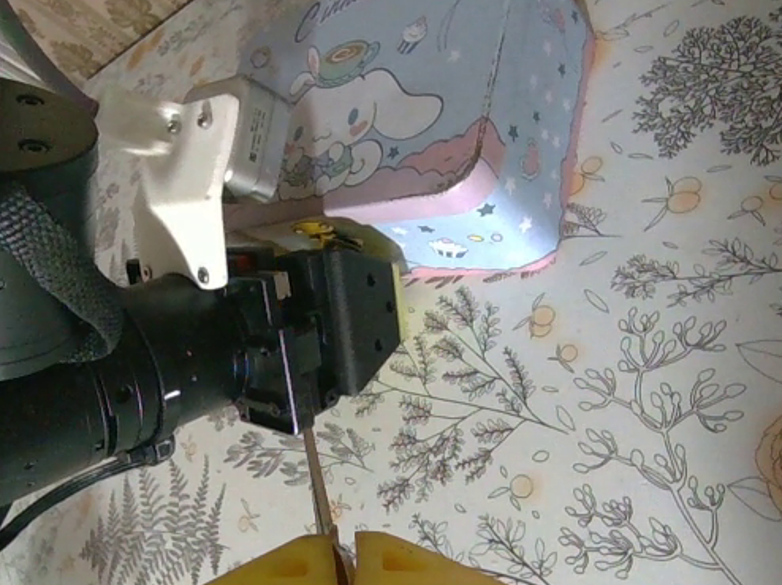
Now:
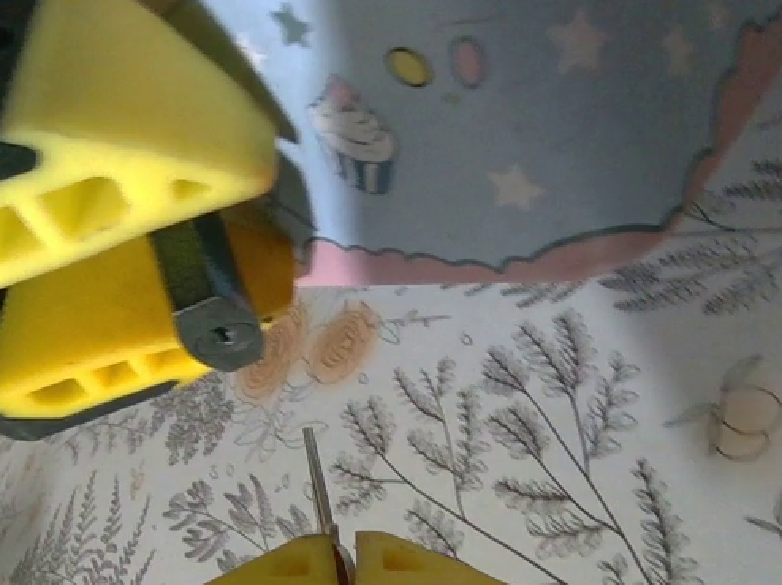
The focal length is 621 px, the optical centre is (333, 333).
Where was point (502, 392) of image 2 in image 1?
[436, 332]
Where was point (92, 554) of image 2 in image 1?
[165, 507]
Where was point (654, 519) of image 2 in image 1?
[514, 369]
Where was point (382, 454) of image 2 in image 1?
[376, 379]
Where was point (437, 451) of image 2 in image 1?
[408, 369]
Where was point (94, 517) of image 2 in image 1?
[156, 485]
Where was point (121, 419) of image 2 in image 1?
hidden
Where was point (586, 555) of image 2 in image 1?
[489, 393]
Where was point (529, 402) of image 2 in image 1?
[451, 334]
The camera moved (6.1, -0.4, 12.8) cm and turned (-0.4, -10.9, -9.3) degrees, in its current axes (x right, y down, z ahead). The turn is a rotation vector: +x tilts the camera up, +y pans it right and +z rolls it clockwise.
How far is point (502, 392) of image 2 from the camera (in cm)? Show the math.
In image 1: (436, 332)
Lens distortion: small
Without the rotation = (436, 332) rotated by (0.4, 10.9, 9.3) degrees = (561, 355)
Parallax in x = 561 − 502 = 59 px
Pixels from centre = 561 − 333 = 228 px
Depth = (focal length × move right − pixels from centre × move ahead) / parallax = (621 × 6.1 − 228 × 12.8) / 59 = (3788.1 − 2918.4) / 59 = 869.7 / 59 = 14.7 cm
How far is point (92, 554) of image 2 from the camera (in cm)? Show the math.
In image 1: (165, 507)
Lens distortion: small
Without the rotation = (165, 507) rotated by (0.4, 10.9, 9.3) degrees = (262, 477)
Parallax in x = 262 − 92 = 170 px
Pixels from centre = 262 − 333 = -71 px
Depth = (focal length × move right − pixels from centre × move ahead) / parallax = (621 × 6.1 − (-71) × 12.8) / 170 = (3788.1 − (-908.8)) / 170 = 4696.9 / 170 = 27.6 cm
